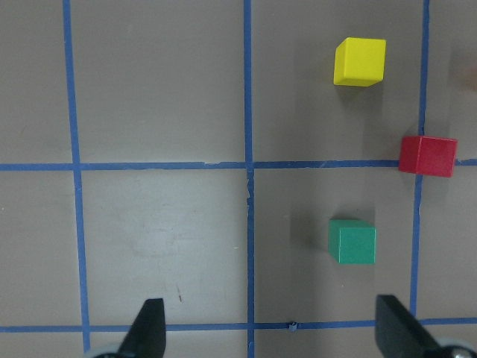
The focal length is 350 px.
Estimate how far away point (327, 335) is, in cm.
52.1
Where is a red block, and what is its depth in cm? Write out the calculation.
Location: (428, 156)
Edge pixels: (426, 174), (430, 137)
Span in pixels = sqrt((430 - 426)^2 + (174 - 137)^2) = 37 px
True span: about 4.7 cm
Distance = focal length * true span / span in pixels = 350 * 4.7 / 37 = 44.5 cm
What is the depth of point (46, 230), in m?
0.487
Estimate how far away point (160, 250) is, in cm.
49.6
